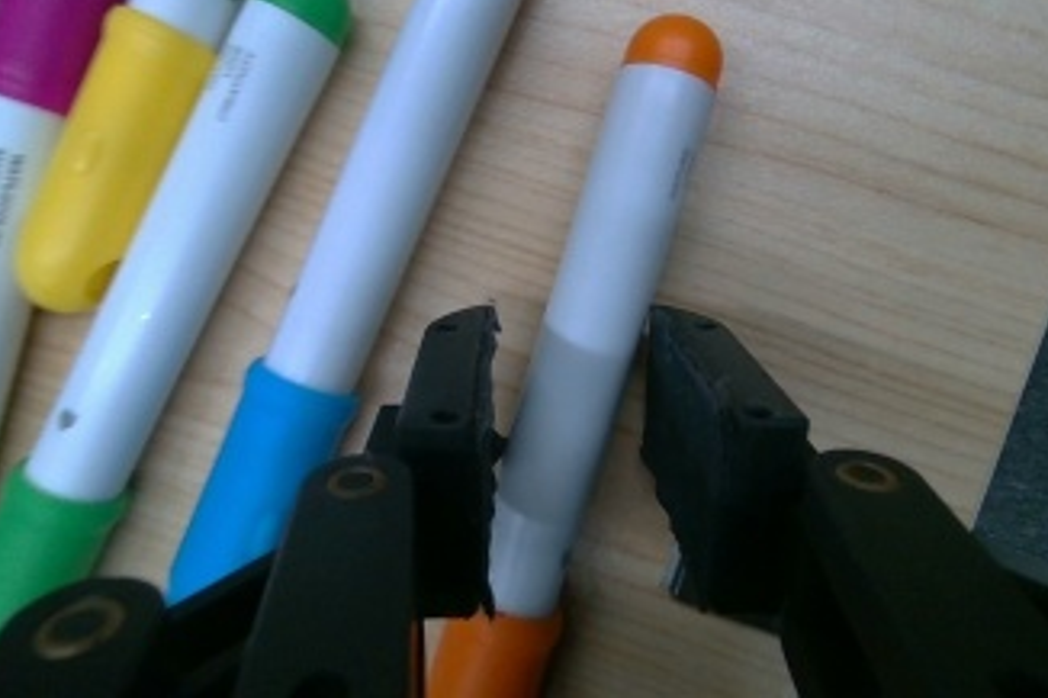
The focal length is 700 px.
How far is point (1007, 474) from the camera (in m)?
0.722
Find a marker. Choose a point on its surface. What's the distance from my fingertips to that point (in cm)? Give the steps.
Where the fingertips would meet: pixel (568, 353), depth ~ 11.2 cm
Marker: pixel (300, 400), depth ~ 10.3 cm
Forward = object depth - fingertip depth = 10.3 - 11.2 = -0.9 cm
Right of the fingertips ~ -4.0 cm
Down from the fingertips ~ 0.6 cm
Straight-line distance = sqrt(forward**2 + right**2 + down**2) = sqrt((-0.9)**2 + (-4.0)**2 + 0.6**2) = 4.1 cm
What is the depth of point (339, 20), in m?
0.108
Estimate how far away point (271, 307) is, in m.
0.117
